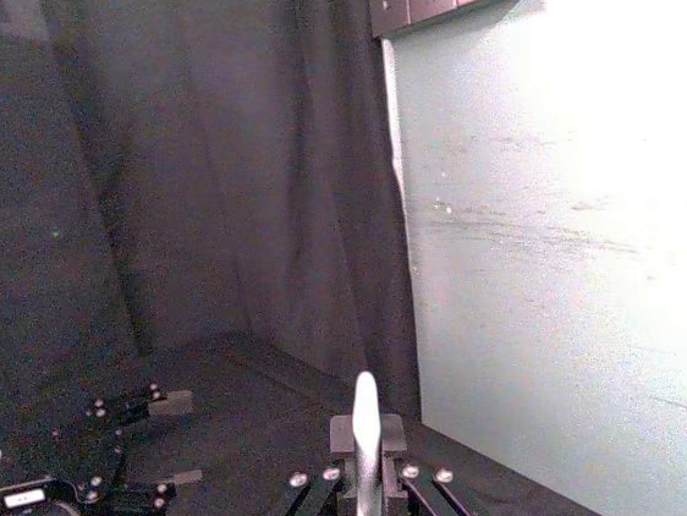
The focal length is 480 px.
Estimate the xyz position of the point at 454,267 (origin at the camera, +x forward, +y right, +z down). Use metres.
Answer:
(0.837, 0.191, 0.016)

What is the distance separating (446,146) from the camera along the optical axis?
2.589 ft

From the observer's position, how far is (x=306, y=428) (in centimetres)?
55.0

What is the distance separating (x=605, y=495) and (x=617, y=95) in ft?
1.86

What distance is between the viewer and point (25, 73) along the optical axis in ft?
2.09

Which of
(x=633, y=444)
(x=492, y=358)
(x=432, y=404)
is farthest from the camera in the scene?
(x=432, y=404)

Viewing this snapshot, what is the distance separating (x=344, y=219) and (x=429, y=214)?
153 millimetres

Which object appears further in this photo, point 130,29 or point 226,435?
point 130,29

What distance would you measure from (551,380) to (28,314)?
79.3cm

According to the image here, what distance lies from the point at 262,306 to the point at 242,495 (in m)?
0.46

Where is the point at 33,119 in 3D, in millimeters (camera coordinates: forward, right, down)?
(653, -432, -194)

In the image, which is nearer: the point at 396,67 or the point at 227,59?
the point at 227,59

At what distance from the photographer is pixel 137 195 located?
74.9 cm

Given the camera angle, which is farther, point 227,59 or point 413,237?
point 413,237

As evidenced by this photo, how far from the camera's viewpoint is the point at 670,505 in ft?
2.14

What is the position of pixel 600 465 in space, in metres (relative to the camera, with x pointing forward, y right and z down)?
(0.712, 0.377, 0.304)

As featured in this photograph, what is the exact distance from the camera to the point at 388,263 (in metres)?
0.88

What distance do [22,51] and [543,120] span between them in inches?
28.09

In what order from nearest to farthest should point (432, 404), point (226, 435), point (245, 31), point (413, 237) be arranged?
point (226, 435), point (245, 31), point (413, 237), point (432, 404)

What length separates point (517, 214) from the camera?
28.36 inches

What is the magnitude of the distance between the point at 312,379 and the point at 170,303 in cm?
30.8

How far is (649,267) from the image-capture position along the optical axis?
0.60m

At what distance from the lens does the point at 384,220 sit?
2.832 feet
